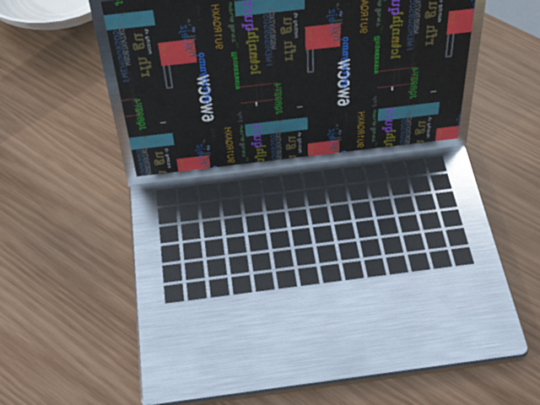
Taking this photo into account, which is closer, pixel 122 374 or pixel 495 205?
pixel 122 374

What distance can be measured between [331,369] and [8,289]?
283mm

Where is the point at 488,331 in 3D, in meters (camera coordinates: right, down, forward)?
(0.177, 0.104, 0.671)

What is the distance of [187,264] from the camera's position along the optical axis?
0.703m

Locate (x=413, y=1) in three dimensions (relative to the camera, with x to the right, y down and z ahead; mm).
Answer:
(114, -160, 658)

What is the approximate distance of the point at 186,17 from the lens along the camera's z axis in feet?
2.108

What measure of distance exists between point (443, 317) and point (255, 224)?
17.8cm

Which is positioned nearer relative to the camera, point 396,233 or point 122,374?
point 122,374

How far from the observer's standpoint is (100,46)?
0.650 m

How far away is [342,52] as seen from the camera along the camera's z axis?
2.237 feet

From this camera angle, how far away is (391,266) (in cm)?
70.0

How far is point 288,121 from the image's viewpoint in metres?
0.721

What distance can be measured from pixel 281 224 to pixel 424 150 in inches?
6.06

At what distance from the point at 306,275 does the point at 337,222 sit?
0.195ft

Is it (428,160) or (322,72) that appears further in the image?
(428,160)

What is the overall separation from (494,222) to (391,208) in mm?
95

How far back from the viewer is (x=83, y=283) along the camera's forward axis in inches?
27.92

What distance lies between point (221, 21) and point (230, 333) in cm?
25.0

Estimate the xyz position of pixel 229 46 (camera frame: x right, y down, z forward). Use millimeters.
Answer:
(-33, -125, 664)

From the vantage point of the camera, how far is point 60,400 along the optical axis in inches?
25.85

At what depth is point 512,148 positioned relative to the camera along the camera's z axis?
0.777 metres
